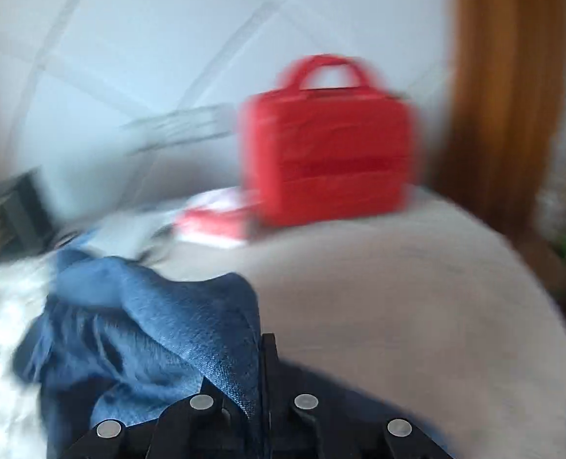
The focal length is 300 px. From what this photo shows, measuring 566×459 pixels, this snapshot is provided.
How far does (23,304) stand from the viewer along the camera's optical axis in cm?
38.6

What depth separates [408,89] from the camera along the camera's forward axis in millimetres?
705

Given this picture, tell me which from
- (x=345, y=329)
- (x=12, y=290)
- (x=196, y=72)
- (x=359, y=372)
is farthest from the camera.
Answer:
(x=196, y=72)

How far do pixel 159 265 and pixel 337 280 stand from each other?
11.14 inches

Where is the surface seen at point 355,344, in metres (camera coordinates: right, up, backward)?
(0.090, -0.135, -0.336)

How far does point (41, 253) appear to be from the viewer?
503 millimetres

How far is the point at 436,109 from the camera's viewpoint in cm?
74.4

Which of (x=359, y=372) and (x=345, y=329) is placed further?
(x=345, y=329)

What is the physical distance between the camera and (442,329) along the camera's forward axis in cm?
34.2

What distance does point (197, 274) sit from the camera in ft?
1.44

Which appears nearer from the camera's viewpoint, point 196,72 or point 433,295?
point 433,295

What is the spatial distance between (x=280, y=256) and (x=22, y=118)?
790 mm

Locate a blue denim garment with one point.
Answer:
(143, 321)

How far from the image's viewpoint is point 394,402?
0.890 ft

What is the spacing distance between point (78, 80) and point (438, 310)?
0.88 meters

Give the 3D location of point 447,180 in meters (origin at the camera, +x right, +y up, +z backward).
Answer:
(0.480, 0.152, -0.780)

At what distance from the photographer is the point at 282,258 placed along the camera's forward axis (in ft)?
1.52

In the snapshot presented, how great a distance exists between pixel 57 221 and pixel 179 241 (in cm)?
39.2
